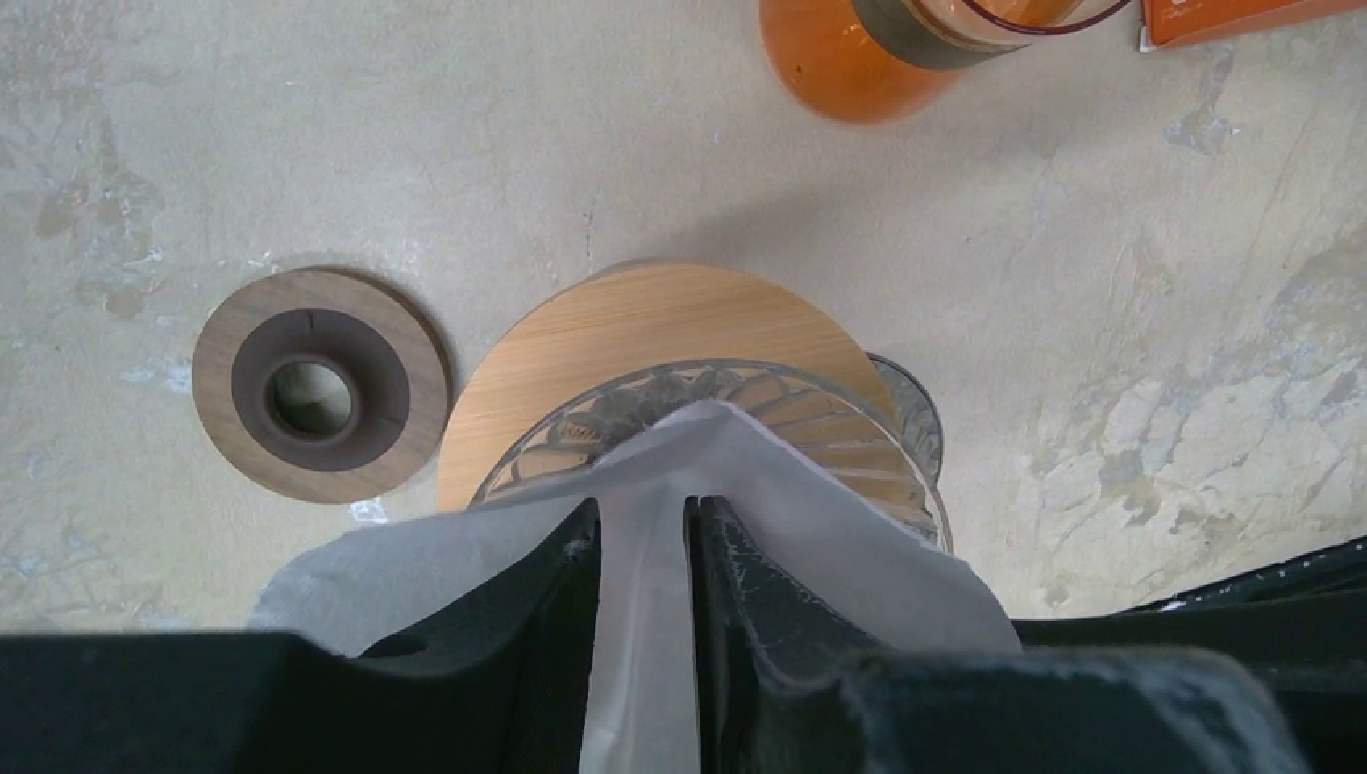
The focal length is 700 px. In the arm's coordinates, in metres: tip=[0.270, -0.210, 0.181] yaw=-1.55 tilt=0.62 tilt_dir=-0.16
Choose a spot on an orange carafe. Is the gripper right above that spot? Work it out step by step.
Orange carafe: at (856, 84)
Where the gripper would land: (656, 503)
Offset right in the picture ~ 0.083 m
Offset up in the picture ~ 0.111 m
Picture right, in the arm's axes = (cos(yaw), sin(yaw)) = (cos(-1.55), sin(-1.55)) = (0.021, -1.000)
Picture up, in the arm's axes = (-sin(yaw), cos(yaw)) = (1.000, 0.021)
Move = offset right * picture right + offset up * picture up = 0.083 * (0.021, -1.000) + 0.111 * (1.000, 0.021) = (0.113, -0.081) m
Target = tip + move = (0.270, -0.210) + (0.113, -0.081) = (0.383, -0.291) m
Distance to move = sqrt(0.113**2 + (-0.081)**2) = 0.139 m
Lined up (within 0.02 m)? 0.139 >= 0.02, so no
